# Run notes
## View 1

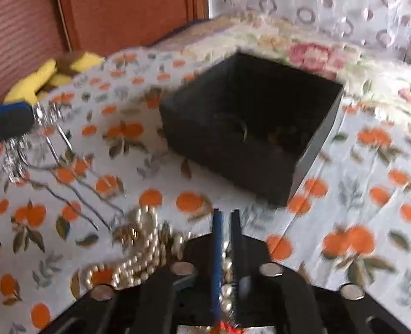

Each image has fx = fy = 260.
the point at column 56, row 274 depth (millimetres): 170
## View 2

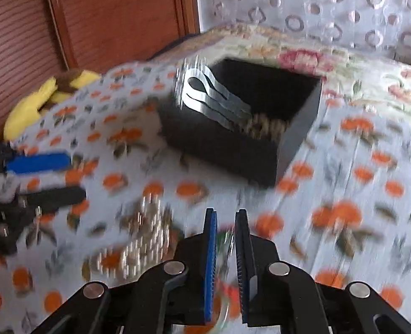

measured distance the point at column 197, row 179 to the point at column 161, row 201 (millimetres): 40
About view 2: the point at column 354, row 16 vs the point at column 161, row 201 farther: point at column 354, row 16
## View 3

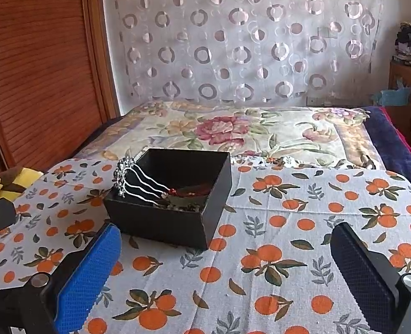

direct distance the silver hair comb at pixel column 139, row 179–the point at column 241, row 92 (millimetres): 1940
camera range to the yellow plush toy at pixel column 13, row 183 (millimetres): 565
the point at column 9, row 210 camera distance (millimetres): 132
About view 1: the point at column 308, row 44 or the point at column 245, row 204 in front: point at column 245, row 204
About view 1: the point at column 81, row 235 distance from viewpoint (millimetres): 195
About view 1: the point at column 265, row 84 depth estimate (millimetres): 268
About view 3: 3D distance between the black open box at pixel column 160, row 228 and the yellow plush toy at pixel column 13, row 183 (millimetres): 555
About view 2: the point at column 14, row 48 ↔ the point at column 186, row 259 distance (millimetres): 942
